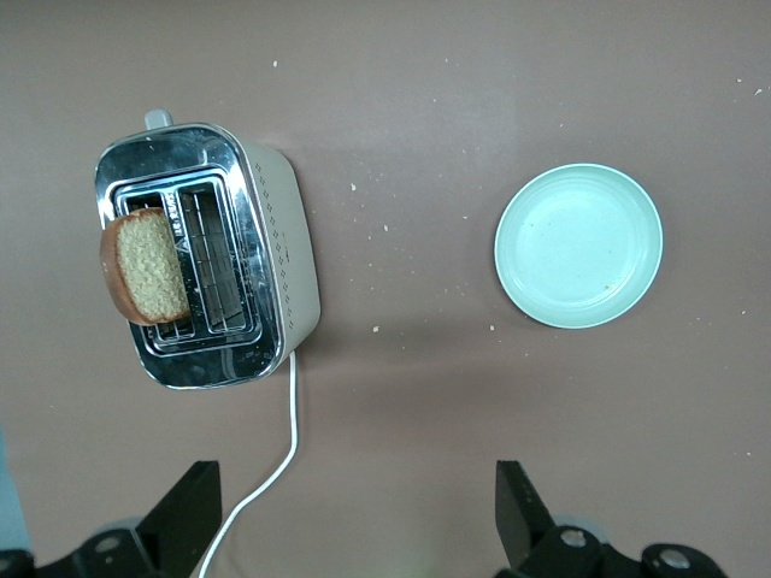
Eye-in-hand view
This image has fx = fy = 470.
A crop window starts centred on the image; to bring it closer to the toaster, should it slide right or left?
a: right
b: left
b

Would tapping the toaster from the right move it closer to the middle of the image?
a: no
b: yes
a

